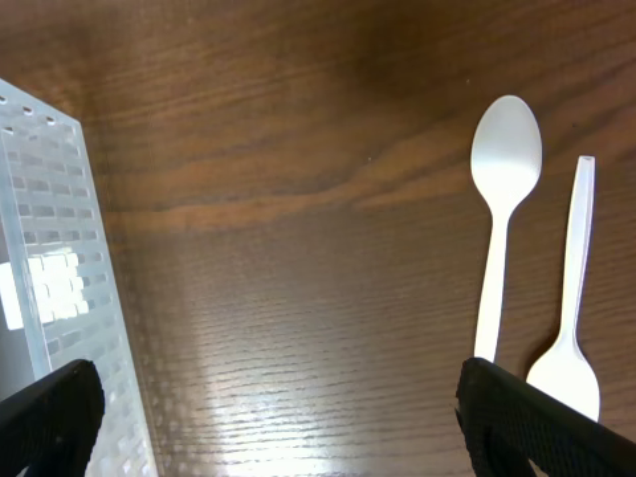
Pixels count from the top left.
> Let me know the depth of the spot at (x=89, y=129).
[a] 6.0 inches [b] 2.0 inches [c] 10.4 inches [d] 3.4 inches
c
> What's the z-distance of the spot at (x=594, y=123) from the camera?
[a] 9.9 inches [b] 4.9 inches
a
> Along the viewing direction, how far away is the spot at (x=70, y=249)?
[a] 16.6 inches [b] 8.8 inches
b
